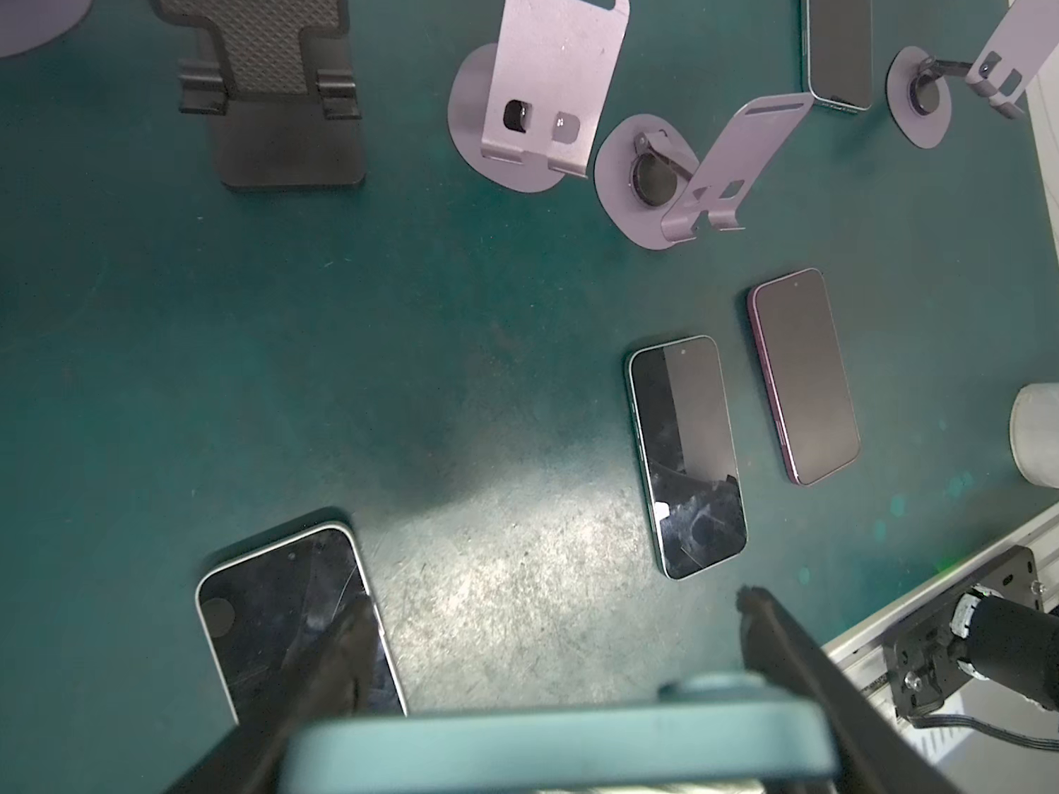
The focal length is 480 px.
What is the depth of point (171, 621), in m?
0.226
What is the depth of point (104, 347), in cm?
22.2
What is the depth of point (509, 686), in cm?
28.1
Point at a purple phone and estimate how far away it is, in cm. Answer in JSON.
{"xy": [805, 376], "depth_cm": 36.1}
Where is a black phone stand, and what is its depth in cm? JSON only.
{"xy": [277, 93], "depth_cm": 20.8}
